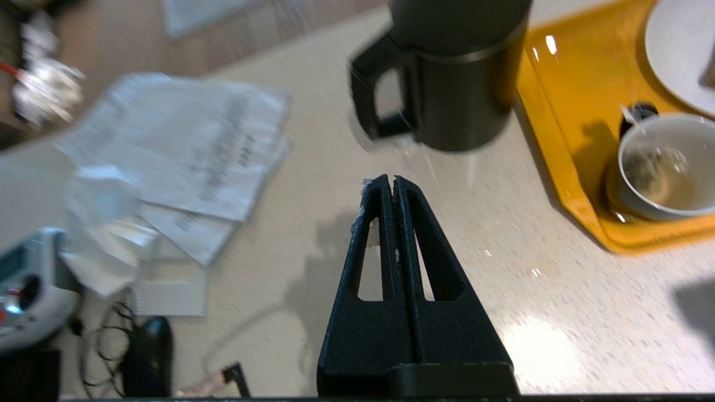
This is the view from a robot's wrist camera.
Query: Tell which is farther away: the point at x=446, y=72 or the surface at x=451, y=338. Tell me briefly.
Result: The point at x=446, y=72 is the farther one.
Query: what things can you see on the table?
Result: dark mug, yellow tray, cup, white plate, papery packets, computer mouse, grey device
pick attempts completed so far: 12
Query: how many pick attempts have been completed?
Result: 12 pick attempts
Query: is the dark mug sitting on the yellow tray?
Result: no, it's beside the tray
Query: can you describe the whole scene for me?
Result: a black gripper points out over a pale speckled tabletop with a dark mug just past its tips. a yellow tray with a white plate and a cup with some brownish liquid is on the right. on the left there are crumpled white papery packets, a black computer mouse with a cable and part of a grey device.
